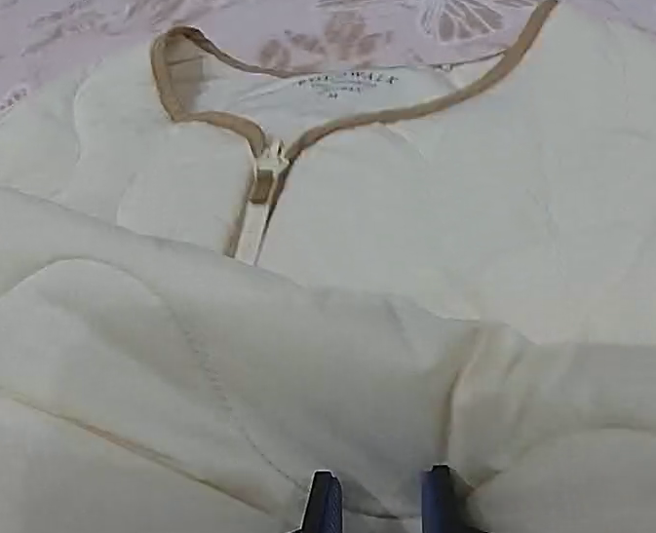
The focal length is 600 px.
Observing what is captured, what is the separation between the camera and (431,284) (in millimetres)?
148

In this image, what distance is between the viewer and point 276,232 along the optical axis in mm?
177

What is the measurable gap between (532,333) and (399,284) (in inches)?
1.46

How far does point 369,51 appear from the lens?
292 millimetres

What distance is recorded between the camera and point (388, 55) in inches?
11.26

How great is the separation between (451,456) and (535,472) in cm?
1.8

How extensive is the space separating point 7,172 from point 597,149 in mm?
225

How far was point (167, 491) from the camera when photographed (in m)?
0.117

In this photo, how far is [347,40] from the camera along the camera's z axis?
0.305 meters

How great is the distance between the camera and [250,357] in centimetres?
12.4

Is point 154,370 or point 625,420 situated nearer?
point 625,420

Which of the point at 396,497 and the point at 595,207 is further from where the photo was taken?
the point at 595,207

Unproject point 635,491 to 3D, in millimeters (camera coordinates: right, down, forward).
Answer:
(52, 37, 88)

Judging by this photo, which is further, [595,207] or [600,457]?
[595,207]

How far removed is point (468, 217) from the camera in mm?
162

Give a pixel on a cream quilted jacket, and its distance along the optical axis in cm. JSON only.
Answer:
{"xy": [582, 237], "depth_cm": 14.5}

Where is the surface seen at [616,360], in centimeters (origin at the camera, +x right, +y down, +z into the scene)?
(5.7, 1.8, 11.0)

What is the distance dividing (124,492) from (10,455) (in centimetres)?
3.4
